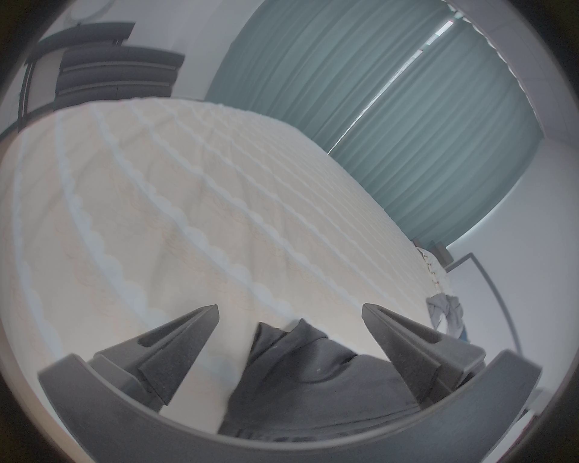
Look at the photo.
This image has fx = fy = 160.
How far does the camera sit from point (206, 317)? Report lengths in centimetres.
7.8 centimetres
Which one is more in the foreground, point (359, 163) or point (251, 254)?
point (251, 254)
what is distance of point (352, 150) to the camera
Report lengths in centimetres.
135.5 centimetres
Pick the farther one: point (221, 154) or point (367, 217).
point (367, 217)
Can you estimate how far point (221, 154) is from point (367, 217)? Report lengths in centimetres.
55.6 centimetres
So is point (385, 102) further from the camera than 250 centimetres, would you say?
no
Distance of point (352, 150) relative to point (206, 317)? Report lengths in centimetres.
167.1 centimetres
